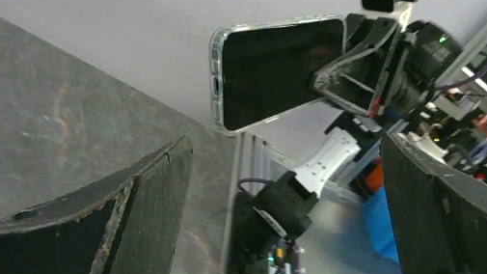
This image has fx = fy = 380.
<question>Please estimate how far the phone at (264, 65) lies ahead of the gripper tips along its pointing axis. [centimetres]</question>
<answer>It's 10.7 cm.</answer>
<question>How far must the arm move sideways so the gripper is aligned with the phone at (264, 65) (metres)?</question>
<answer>Approximately 0.017 m to the left.</answer>
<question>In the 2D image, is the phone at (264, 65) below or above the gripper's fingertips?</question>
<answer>In the 2D image, the phone at (264, 65) is above the gripper's fingertips.</answer>
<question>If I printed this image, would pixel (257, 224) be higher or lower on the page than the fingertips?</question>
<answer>In the image, pixel (257, 224) appears lower than the fingertips.</answer>
